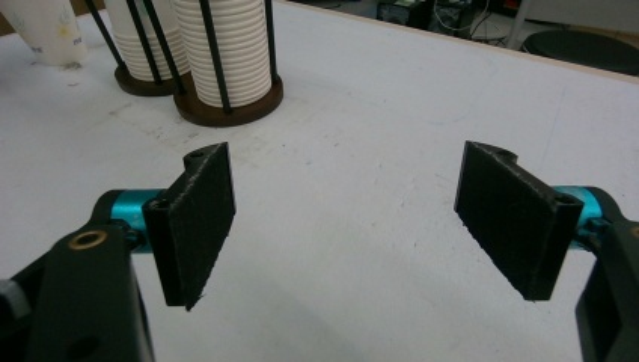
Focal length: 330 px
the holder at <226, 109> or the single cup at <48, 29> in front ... The holder
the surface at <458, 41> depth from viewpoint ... 436 mm
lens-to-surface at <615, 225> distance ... 72 mm
